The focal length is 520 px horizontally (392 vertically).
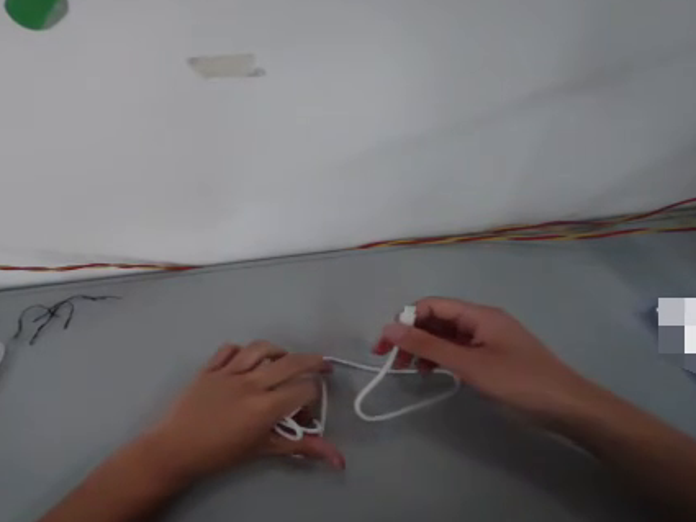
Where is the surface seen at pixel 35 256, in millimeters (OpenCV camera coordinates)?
(-307, -5, 464)

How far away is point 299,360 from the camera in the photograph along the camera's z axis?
1.326 ft

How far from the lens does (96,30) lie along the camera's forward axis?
33.9 cm

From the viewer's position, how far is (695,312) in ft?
2.193

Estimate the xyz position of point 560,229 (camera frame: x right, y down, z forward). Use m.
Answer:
(0.203, -0.044, 0.593)

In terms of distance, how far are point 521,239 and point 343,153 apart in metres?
0.237

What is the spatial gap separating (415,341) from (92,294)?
0.336 metres

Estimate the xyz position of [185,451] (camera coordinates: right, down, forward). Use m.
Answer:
(-0.108, 0.167, 0.337)

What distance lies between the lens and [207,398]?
356mm

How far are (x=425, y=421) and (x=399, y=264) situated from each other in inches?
7.93

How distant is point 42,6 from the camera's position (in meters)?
0.283

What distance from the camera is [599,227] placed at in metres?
0.593

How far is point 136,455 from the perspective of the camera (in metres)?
0.329

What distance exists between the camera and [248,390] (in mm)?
363

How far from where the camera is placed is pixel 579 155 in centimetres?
51.9

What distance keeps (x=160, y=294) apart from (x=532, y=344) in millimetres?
336
